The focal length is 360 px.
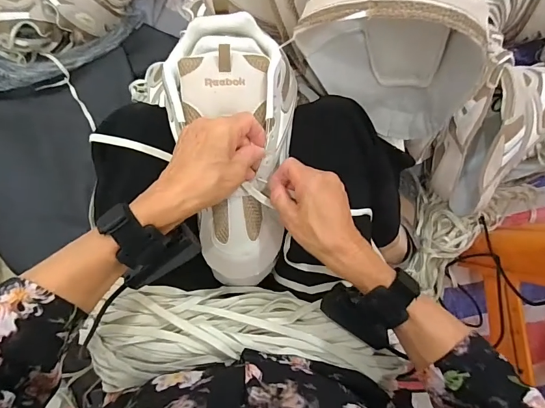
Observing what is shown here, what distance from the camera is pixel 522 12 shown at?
2.168 feet

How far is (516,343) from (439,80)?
444 mm

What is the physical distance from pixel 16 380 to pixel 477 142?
0.783 metres

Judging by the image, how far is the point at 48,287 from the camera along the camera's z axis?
9.63 inches

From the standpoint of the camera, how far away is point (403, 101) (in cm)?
49.1

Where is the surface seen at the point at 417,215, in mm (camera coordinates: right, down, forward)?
(282, 23, 702)

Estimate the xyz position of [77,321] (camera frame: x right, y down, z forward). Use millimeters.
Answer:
(-143, 85, 263)

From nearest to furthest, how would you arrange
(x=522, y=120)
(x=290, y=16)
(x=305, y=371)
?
1. (x=305, y=371)
2. (x=290, y=16)
3. (x=522, y=120)

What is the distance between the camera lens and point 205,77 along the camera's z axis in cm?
34.3

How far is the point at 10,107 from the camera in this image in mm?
665

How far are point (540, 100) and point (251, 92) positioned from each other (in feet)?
1.548

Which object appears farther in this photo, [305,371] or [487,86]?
[487,86]

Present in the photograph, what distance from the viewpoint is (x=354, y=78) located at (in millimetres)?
455

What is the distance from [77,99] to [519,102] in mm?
766

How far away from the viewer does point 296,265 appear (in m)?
0.409

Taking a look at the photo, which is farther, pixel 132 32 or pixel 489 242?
pixel 132 32

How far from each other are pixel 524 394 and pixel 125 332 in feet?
1.163

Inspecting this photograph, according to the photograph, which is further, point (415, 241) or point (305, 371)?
point (415, 241)

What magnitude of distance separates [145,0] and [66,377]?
0.775m

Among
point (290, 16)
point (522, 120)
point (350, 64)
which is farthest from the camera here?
point (522, 120)

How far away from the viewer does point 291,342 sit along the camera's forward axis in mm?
373

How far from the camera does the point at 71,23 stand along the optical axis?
0.660m

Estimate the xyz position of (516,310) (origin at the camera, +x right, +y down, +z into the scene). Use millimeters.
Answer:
(388, 169, 576)
